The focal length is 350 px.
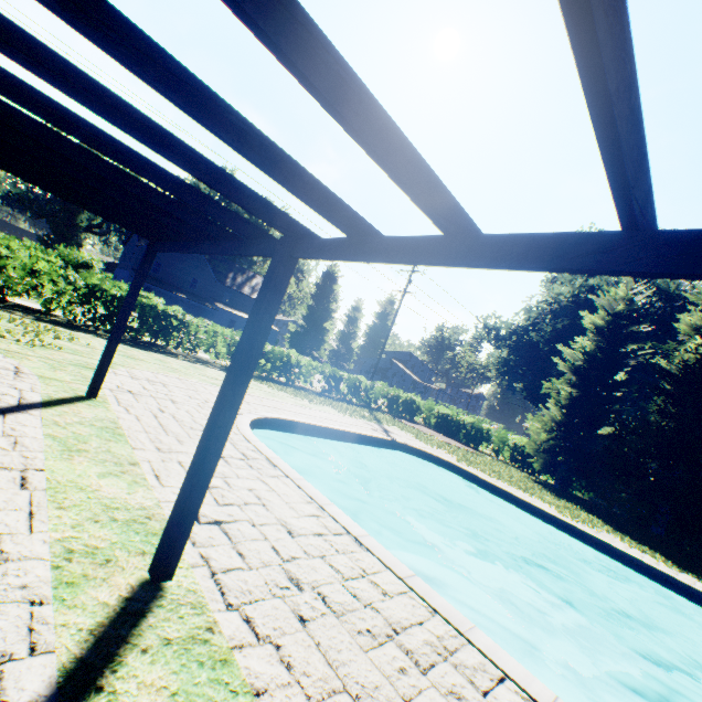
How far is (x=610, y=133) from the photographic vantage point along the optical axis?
965 mm

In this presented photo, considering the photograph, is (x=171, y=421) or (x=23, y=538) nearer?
(x=23, y=538)

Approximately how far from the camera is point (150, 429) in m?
5.93

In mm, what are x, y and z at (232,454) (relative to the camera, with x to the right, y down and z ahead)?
(-2101, 1828, 6248)

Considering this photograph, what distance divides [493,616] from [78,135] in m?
12.6

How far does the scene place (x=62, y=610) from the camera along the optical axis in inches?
92.0

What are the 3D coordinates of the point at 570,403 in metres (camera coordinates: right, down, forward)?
(11.52, 2.76, 18.57)

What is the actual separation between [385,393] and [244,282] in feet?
129

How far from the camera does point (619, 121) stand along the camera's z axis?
948mm

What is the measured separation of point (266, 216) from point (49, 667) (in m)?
3.16

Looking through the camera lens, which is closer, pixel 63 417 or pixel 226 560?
pixel 226 560

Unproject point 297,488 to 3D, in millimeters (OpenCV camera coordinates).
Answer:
(-887, 2276, 5840)

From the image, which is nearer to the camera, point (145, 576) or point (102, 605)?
point (102, 605)

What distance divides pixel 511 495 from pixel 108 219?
14.1 meters

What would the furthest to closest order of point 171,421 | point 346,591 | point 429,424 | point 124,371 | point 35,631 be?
point 429,424 → point 124,371 → point 171,421 → point 346,591 → point 35,631

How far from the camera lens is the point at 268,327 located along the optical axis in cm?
302

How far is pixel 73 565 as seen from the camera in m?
2.72

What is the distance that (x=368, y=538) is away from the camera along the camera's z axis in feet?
16.2

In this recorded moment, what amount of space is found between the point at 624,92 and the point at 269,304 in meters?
2.50

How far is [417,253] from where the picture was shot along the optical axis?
2.01 m

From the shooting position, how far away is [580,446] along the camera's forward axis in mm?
18297

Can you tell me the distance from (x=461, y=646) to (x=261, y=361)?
678 inches

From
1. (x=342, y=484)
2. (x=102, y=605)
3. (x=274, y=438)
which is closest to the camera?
(x=102, y=605)
